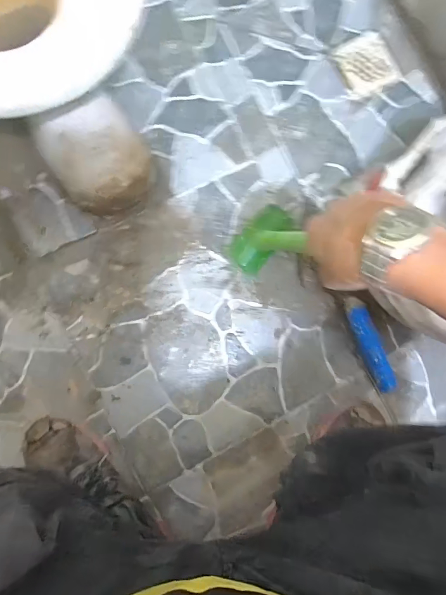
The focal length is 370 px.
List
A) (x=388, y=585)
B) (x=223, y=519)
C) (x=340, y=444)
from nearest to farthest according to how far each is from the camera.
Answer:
1. (x=388, y=585)
2. (x=340, y=444)
3. (x=223, y=519)

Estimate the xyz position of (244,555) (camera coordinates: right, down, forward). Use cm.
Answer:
(2.2, 26.7, 38.6)

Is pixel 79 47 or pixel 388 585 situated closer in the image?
pixel 388 585

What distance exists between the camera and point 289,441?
59.3cm

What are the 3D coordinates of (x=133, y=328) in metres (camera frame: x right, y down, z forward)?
(-0.141, 0.048, 0.588)

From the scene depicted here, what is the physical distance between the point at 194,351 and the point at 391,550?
0.365 meters

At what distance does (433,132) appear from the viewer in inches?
20.61

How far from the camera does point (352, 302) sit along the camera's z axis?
0.579m

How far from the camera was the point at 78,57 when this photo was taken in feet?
1.683

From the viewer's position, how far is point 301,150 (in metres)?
0.636

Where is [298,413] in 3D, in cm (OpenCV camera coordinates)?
(12.2, 18.6, 60.2)

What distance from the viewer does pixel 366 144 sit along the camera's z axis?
2.121 feet

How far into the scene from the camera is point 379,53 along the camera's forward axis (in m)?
0.658

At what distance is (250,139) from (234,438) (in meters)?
0.487

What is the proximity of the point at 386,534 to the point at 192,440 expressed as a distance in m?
0.332

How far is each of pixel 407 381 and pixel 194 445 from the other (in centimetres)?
36.3

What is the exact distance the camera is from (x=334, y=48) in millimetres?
659

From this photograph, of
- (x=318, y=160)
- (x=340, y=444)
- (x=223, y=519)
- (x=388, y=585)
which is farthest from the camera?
(x=318, y=160)

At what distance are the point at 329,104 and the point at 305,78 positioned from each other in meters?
0.061

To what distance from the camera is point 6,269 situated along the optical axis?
57.4 cm

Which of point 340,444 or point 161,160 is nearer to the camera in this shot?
point 340,444

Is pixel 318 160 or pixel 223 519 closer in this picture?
pixel 223 519

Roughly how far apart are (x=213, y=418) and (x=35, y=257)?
0.372 meters
